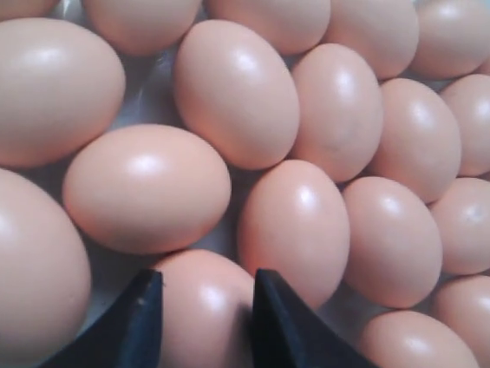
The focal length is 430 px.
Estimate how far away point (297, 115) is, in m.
0.156
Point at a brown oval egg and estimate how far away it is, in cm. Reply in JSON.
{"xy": [235, 91], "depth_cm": 14.2}
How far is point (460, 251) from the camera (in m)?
0.186
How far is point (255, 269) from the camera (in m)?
0.144
